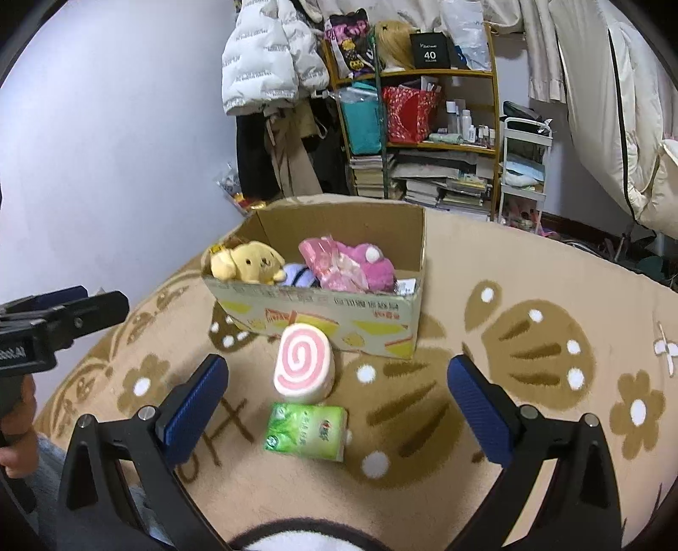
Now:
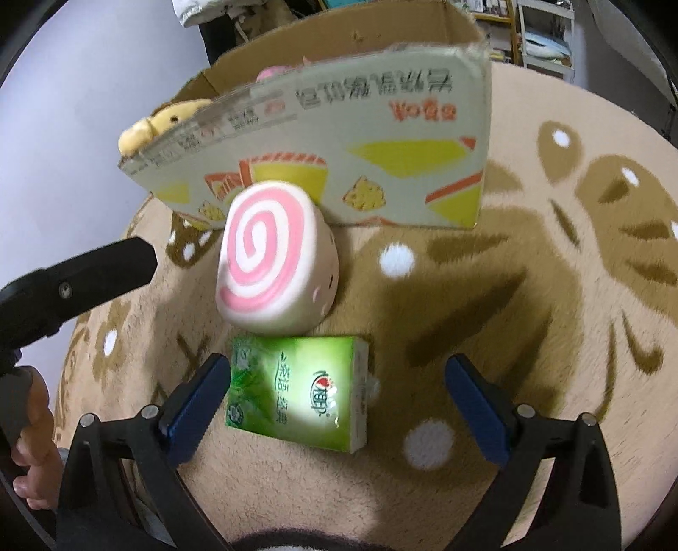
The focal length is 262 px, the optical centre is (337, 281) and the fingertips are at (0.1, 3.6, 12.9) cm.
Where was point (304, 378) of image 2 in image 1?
[316, 423]
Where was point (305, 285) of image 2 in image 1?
[322, 382]
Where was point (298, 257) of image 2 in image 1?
[321, 368]
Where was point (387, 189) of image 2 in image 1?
[365, 339]
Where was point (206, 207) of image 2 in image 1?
[255, 320]
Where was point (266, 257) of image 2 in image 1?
[305, 365]
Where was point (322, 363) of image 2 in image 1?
[326, 417]
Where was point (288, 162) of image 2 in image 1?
[319, 319]
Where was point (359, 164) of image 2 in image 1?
[354, 327]
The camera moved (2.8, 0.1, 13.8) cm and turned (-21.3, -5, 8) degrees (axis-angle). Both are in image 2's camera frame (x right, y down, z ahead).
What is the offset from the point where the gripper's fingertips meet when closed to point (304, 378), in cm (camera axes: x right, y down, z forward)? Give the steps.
Match in image 1: (316, 423)
Lens distortion: too large to triangulate
Estimated depth ≈ 11.0 cm
Right of the camera ≈ -1.5 cm
Down from the camera ≈ 4.3 cm
Offset = (right, down, depth) - fingertips = (-1.5, 4.3, 11.0) - (0.1, 3.6, 12.9) = (-1.6, 0.7, -1.9) cm
If I closed now, would that point be between the fingertips? yes
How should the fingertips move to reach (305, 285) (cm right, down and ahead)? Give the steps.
Match in image 1: (322, 382)
Lens distortion: small
Corrected for the turn = (322, 382) rotated by (21.3, 5, -8) degrees = (352, 280)
Shift in x = 352 - 305 = 47 px
Pixels from centre = 352 - 337 = 15 px
Depth = (focal length * move right - pixels from centre * move ahead) / shift = (262 * 2.8 - 15 * 13.8) / 47 = (733.6 - 207) / 47 = 526.6 / 47 = 11.2 cm
Right of the camera = (x - centre x) * depth / focal length = (305 - 337) * 11.2 / 262 = -1.4 cm
Down from the camera = (y - centre y) * depth / focal length = (285 - 281) * 11.2 / 262 = 0.2 cm
Offset = (right, down, depth) - fingertips = (-1.4, 0.2, 11.2) - (0.1, 3.6, 12.9) = (-1.5, -3.4, -1.7) cm
If I closed now, would that point be between the fingertips? no
